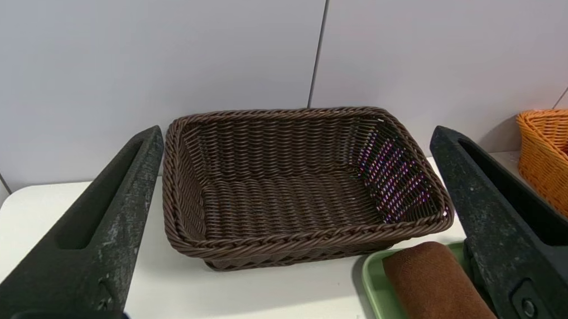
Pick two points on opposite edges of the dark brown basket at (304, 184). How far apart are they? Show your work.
Real size ≈ 18.7 cm
Edge pixels: (299, 109), (312, 260)
Size in the image = sqrt((312 - 299)^2 + (260 - 109)^2) = 152 px
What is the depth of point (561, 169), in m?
0.490
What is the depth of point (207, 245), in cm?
32.6
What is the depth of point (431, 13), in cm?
42.0
